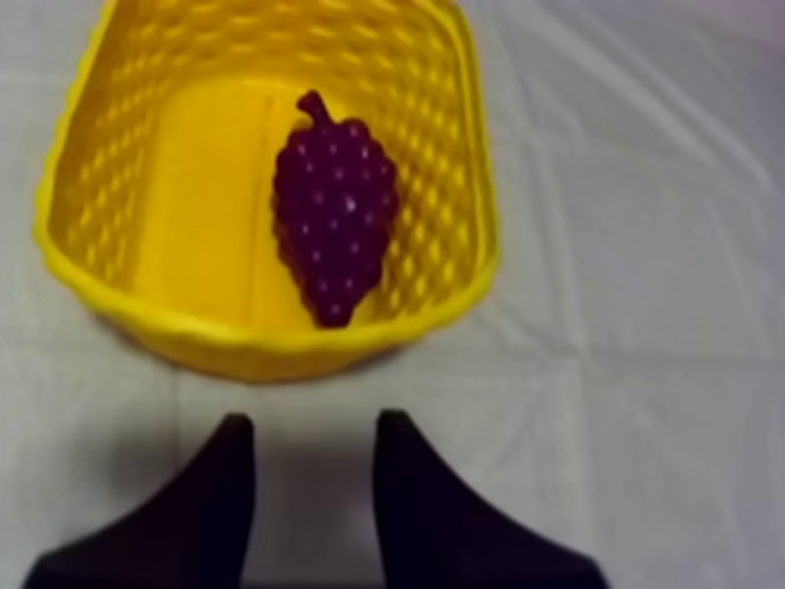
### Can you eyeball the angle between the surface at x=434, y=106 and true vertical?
17 deg

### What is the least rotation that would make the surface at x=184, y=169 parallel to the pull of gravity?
89 deg

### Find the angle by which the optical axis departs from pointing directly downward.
27 deg

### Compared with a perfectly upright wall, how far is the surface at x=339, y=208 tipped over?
70 deg

